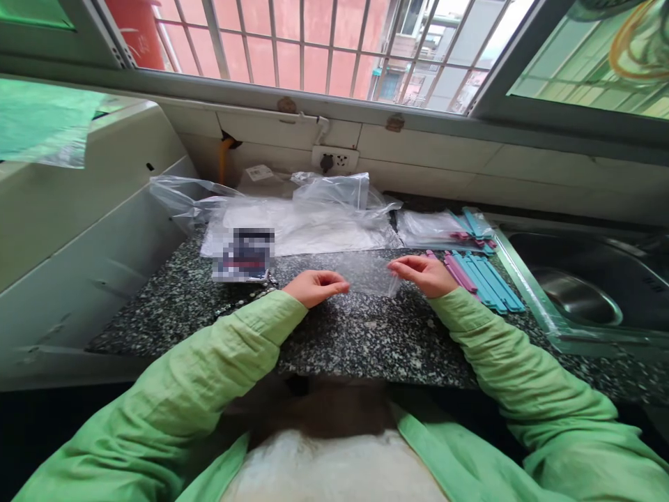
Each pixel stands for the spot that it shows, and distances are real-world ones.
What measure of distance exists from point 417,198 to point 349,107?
34.7cm

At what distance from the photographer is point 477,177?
592 mm

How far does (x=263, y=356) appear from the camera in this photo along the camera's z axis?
0.849ft

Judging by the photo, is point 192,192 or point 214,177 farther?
point 214,177

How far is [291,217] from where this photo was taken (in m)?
0.49

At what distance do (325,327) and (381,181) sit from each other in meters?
0.52

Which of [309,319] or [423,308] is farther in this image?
[423,308]

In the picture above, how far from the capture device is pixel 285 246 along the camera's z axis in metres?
0.44

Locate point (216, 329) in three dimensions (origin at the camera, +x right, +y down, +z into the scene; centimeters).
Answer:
(-13.9, 12.3, 25.8)

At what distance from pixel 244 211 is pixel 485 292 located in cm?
52.6

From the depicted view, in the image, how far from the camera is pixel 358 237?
0.48 metres

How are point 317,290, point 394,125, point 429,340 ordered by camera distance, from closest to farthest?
point 317,290, point 429,340, point 394,125

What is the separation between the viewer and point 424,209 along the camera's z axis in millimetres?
599

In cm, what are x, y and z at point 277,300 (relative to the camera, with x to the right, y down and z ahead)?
(-7.2, 8.4, 27.9)

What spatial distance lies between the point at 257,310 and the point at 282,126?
66.5 centimetres

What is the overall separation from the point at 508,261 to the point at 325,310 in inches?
16.99

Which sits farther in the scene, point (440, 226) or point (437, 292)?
point (440, 226)

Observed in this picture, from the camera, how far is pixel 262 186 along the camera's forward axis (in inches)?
22.85

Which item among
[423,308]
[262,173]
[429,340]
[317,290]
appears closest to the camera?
[317,290]

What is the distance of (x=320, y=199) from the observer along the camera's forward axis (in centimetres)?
49.7

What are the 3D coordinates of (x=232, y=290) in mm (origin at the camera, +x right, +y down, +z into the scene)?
(-167, 85, 359)

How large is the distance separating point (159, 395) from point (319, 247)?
1.108ft

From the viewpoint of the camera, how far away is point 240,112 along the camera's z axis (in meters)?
0.47
